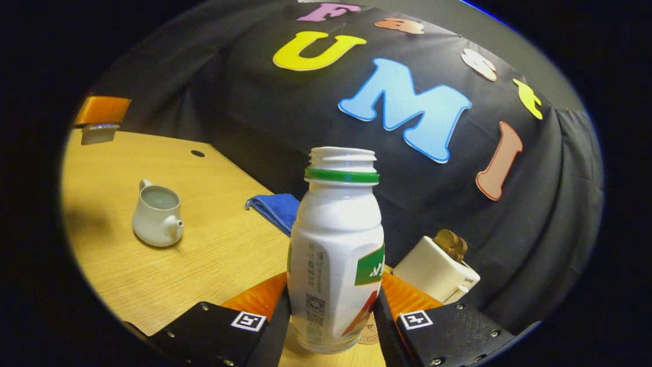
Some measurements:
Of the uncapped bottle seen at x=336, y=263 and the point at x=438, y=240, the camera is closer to the uncapped bottle seen at x=336, y=263.
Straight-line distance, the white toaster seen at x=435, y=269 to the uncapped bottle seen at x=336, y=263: 12.6 inches.
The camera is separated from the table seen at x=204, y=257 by 7.9 inches.
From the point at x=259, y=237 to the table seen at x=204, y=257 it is 5.4 inches.
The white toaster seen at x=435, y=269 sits 10.4 inches from the camera.
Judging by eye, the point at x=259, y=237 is 13.0 inches from the camera.
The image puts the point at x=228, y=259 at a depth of 9.0 inches.
